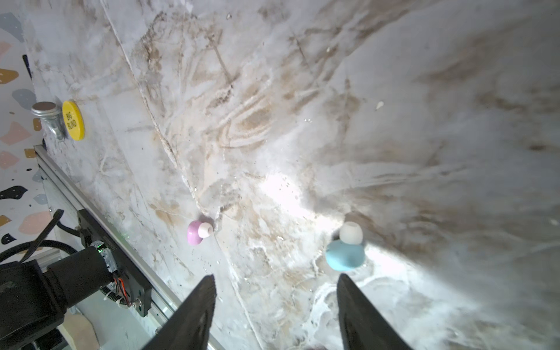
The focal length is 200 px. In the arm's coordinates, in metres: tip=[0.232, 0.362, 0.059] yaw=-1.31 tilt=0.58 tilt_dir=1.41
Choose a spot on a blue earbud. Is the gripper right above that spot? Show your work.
Blue earbud: at (345, 257)
Spot straight below the gripper: (309, 242)
Gap right in the picture: about 0.025 m
Gap up in the picture: about 0.003 m
Picture right, in the arm's axes = (cos(yaw), sin(yaw)) = (cos(-1.31), sin(-1.31)) = (0.258, -0.966)
Picture up, in the arm's axes = (-sin(yaw), cos(yaw)) = (0.966, 0.258)
Move = gap right * picture right + gap up * picture up = 0.025 * (0.258, -0.966) + 0.003 * (0.966, 0.258) = (0.009, -0.023) m
New position = tip + move = (0.232, 0.362) + (0.009, -0.023) = (0.241, 0.339) m
Distance to move = sqrt(0.009^2 + (-0.023)^2) = 0.025 m
Lined up (within 0.02 m)? 0.025 >= 0.02, so no
